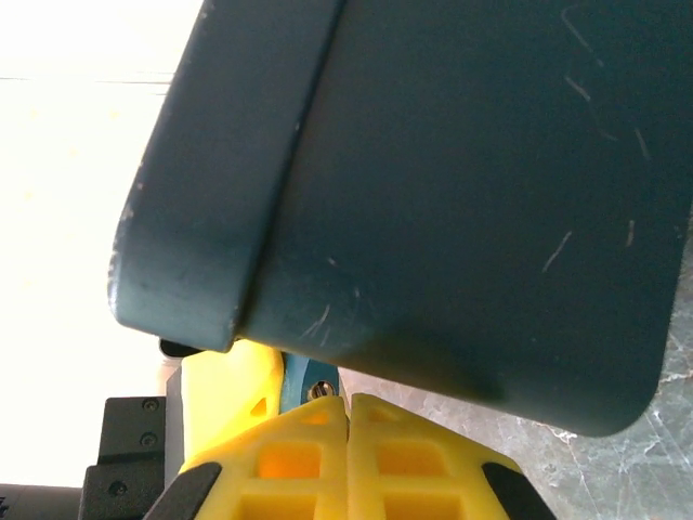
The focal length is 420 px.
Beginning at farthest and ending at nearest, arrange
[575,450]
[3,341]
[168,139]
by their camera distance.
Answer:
1. [3,341]
2. [575,450]
3. [168,139]

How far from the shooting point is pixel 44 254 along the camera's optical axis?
0.659m

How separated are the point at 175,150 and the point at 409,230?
36 mm

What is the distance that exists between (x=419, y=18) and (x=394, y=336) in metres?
0.050

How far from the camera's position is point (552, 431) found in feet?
0.476

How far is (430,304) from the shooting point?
0.065 metres

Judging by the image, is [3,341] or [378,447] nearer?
[378,447]

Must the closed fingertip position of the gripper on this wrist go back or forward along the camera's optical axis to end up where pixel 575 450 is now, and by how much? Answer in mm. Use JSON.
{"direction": "forward", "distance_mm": 42}

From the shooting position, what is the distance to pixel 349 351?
0.071 m

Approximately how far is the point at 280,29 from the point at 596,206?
5.5 centimetres

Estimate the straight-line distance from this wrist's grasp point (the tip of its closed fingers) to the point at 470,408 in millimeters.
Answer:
131

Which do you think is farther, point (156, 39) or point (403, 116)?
point (156, 39)

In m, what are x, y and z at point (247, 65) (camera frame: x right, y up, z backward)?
(-0.015, 0.028, -0.061)

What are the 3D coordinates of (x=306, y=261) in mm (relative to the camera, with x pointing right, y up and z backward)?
(-7, -1, -65)

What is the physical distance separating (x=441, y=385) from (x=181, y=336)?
44mm

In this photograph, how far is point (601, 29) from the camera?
0.067 meters

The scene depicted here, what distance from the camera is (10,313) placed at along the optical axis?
63.4 cm

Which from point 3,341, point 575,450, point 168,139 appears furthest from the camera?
point 3,341

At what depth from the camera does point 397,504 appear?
0.192ft

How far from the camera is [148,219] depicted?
0.061 m

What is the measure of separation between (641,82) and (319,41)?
0.052 metres

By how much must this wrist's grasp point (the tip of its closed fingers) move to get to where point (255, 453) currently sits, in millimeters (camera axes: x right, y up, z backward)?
(-16, 4, 26)

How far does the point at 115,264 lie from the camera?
0.206ft

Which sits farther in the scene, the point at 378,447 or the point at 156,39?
the point at 156,39

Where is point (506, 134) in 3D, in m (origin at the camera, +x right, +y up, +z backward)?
(0.024, 0.019, -0.065)

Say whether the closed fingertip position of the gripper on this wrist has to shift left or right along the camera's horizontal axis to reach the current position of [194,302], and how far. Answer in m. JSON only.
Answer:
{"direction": "left", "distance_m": 0.024}

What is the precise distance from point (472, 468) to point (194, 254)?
52 mm
